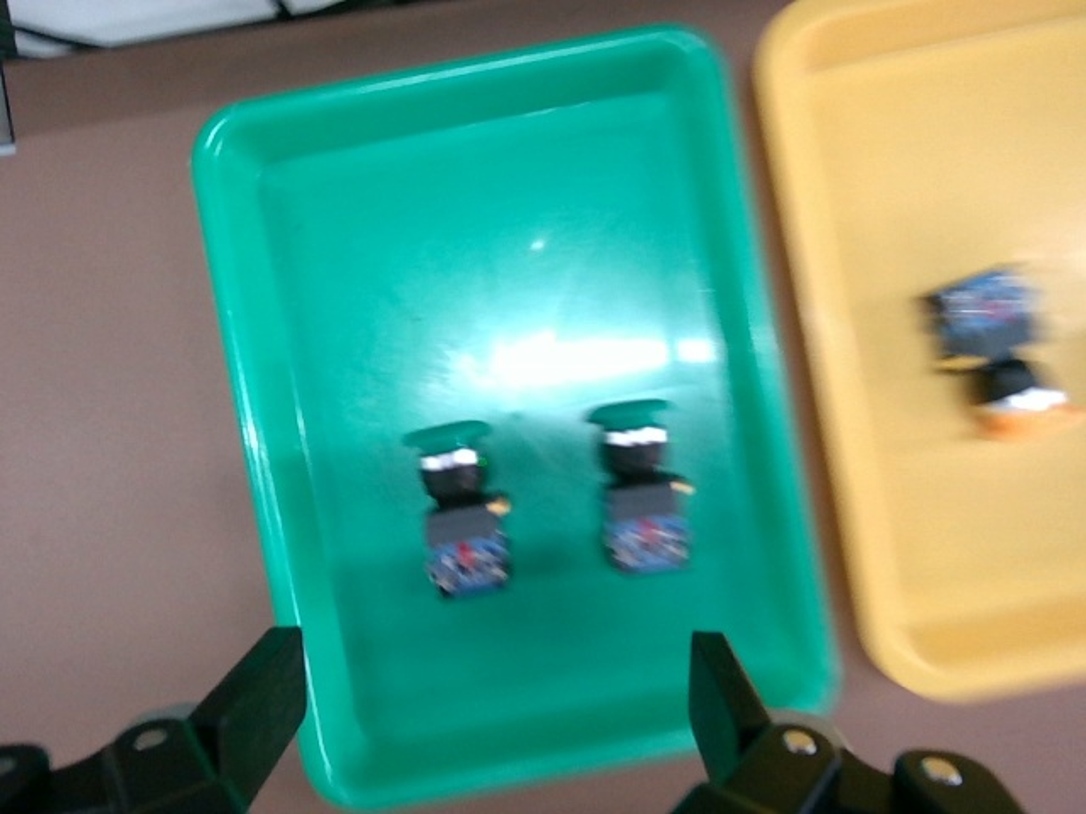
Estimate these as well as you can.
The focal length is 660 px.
Can you tell how far the yellow tray @ (900, 562) is from the camera? Answer in a sentence.
=> The distance from the camera to the yellow tray @ (900, 562) is 32.7cm.
Let's figure out how wide the green tray @ (341, 255) is. Tell me briefly.
=> The green tray @ (341, 255) measures 25.2cm across.
What's the camera's distance to the green tray @ (341, 255)? Answer in a sentence.
=> The image puts the green tray @ (341, 255) at a depth of 32.8cm.
Give me the direct distance from the green tray @ (341, 255) to the yellow tray @ (900, 562). Answer in a sentence.
=> The estimated distance from the yellow tray @ (900, 562) to the green tray @ (341, 255) is 31.9cm.
